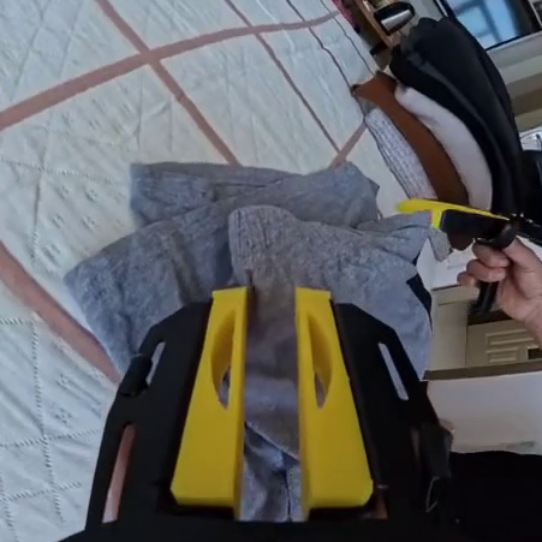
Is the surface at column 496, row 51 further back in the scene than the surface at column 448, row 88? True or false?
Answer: true
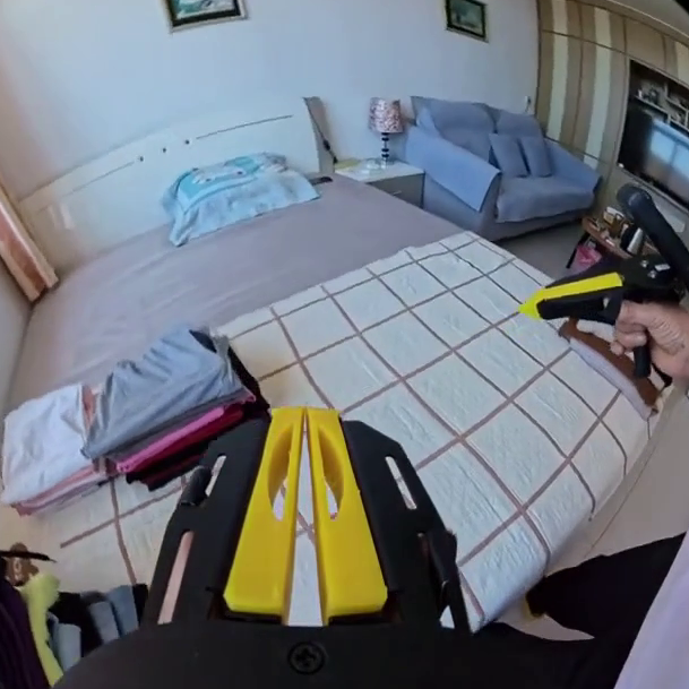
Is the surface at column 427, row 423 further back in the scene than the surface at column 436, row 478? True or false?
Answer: true
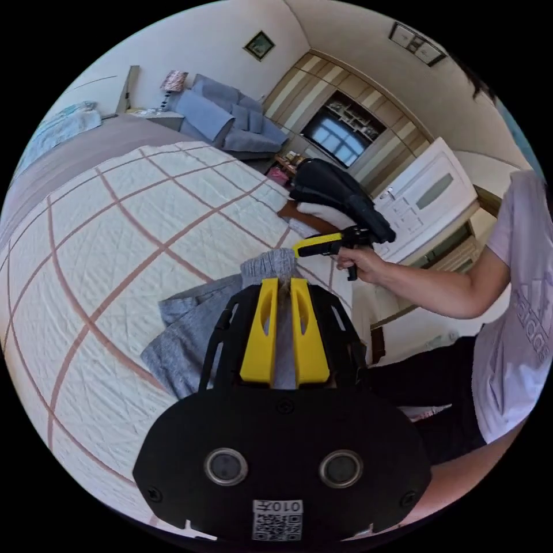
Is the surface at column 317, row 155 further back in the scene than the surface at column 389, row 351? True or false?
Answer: true
